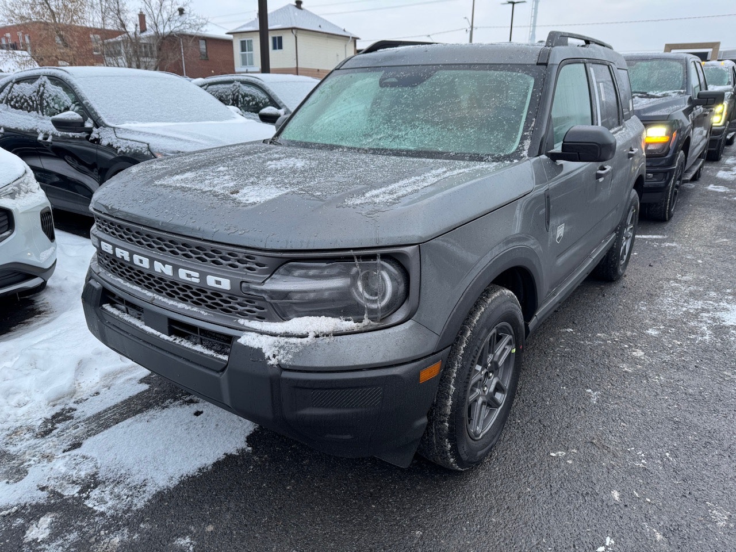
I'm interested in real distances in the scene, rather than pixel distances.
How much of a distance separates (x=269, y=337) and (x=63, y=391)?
5.97 feet

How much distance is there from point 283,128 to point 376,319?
2145 millimetres

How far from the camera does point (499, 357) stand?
2.49 metres

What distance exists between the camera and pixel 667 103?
6.80 meters

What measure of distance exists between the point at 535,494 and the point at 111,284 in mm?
2022

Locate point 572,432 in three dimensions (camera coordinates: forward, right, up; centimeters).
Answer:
(276, 103, -79)

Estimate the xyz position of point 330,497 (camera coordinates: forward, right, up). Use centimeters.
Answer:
(232, -16, -94)

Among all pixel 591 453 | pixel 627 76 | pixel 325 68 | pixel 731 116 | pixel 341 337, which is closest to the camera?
pixel 341 337

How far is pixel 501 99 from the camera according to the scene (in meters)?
2.87

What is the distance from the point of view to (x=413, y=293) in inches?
71.9

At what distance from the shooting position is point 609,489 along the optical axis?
2363 millimetres

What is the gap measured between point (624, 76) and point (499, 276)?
113 inches

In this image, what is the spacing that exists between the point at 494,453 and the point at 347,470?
0.71m

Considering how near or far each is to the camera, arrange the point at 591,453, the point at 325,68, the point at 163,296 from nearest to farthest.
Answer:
1. the point at 163,296
2. the point at 591,453
3. the point at 325,68

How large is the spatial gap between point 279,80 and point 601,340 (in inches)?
256

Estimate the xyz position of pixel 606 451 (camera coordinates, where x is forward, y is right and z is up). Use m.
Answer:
(2.62, 1.14, -0.84)

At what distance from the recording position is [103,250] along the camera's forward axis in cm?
241

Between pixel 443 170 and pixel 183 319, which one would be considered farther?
pixel 443 170

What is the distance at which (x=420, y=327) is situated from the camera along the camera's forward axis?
186 centimetres

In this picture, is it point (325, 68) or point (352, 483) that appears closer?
point (352, 483)

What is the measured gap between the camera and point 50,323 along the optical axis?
3.76 meters

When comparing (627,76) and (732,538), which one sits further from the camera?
(627,76)

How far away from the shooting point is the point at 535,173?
2551 millimetres
